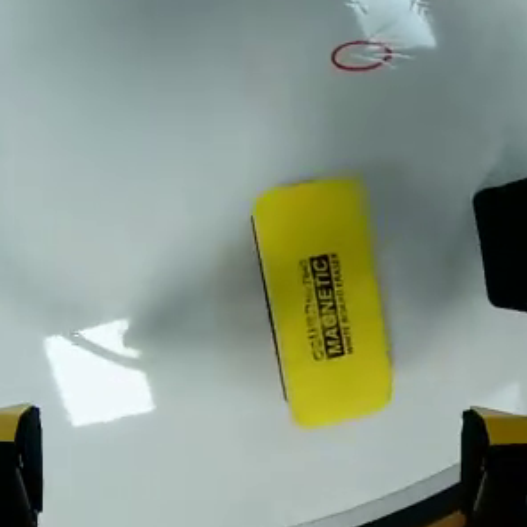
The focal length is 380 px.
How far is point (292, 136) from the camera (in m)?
0.187
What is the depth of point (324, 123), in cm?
18.8
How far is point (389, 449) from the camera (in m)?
0.185
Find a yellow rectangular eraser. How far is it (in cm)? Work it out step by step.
Pixel: (310, 225)
Endpoints: (269, 310), (378, 294)
Apparent span = √((378 − 269)² + (310 − 294)²) = 110 px
Physical span ≈ 5.0 cm
Depth = focal length × physical span ÷ apparent span = 380 × 5.0 ÷ 110 = 17.3 cm
